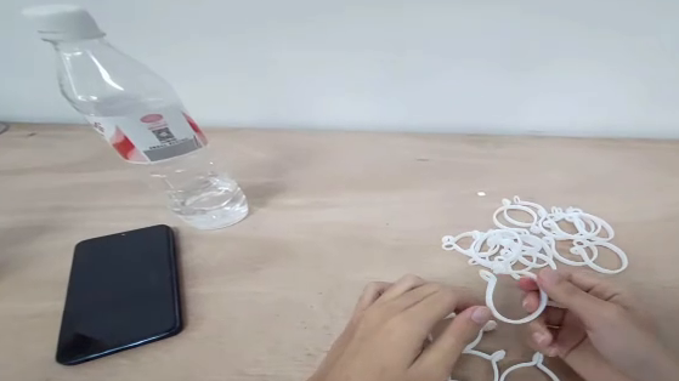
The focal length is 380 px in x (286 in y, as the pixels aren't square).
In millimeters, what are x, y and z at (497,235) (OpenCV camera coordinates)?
(142, 52, 318)

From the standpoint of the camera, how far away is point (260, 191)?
1.579ft

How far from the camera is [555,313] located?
0.711 feet

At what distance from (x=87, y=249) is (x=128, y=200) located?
0.287ft

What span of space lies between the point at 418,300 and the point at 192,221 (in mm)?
291

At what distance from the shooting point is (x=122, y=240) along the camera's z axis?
512 millimetres

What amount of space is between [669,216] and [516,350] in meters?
0.280

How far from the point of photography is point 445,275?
12.60 inches

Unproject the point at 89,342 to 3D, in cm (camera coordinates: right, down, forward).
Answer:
(-26.8, 23.1, 49.5)

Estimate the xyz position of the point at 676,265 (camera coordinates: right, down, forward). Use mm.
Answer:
(311, 88, 271)

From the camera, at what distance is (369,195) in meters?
0.447

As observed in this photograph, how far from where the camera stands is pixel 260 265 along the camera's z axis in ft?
1.227

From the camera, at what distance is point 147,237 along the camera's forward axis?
0.501 m

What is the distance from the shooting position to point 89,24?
0.323m

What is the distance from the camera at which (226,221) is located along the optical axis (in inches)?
17.26
